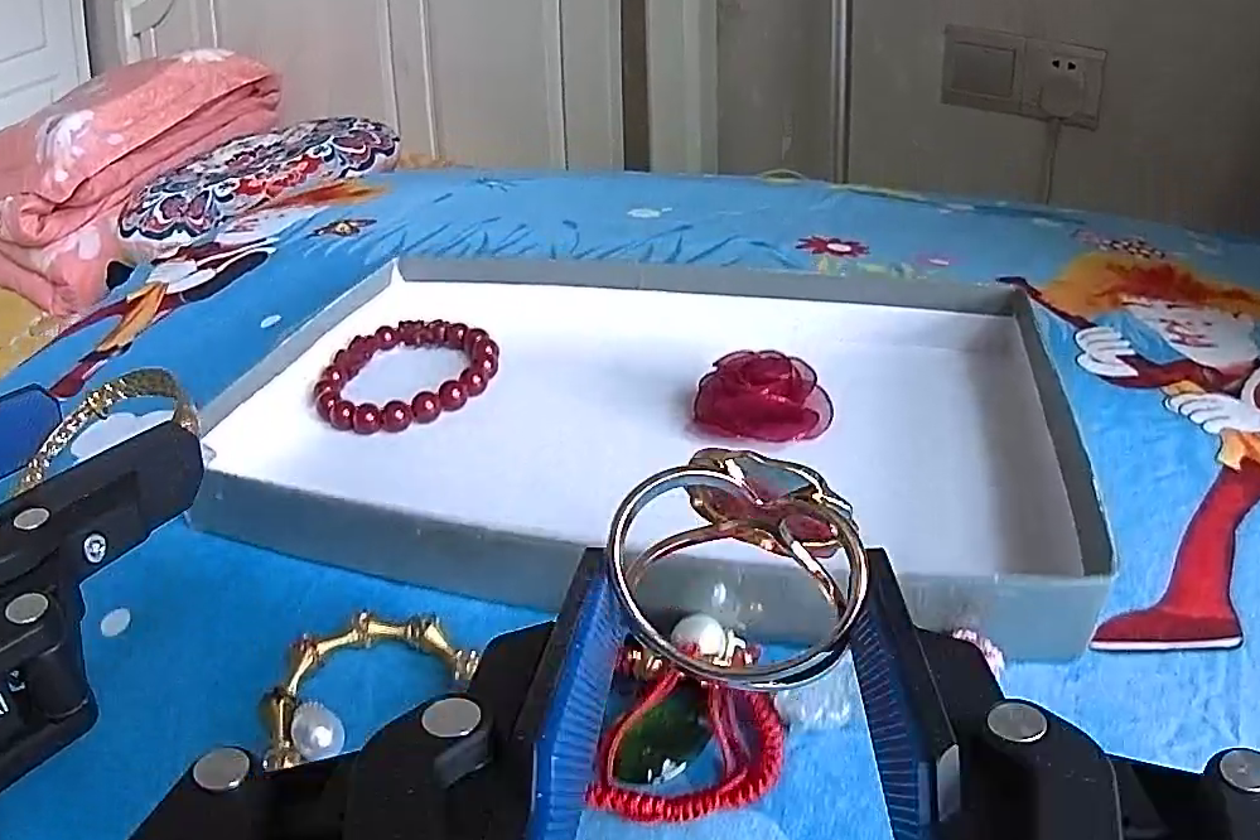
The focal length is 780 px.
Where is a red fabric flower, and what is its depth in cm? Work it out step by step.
Position in the image: (752, 395)
Opposite edges: (695, 396), (829, 396)
Size in the image = 829 - 695 = 134 px
Actual size ≈ 4.7 cm
Distance = focal length · actual size / size in the image = 780 · 4.7 / 134 = 27.4 cm
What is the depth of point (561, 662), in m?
0.083
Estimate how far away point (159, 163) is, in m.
0.925
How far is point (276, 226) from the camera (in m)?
0.488
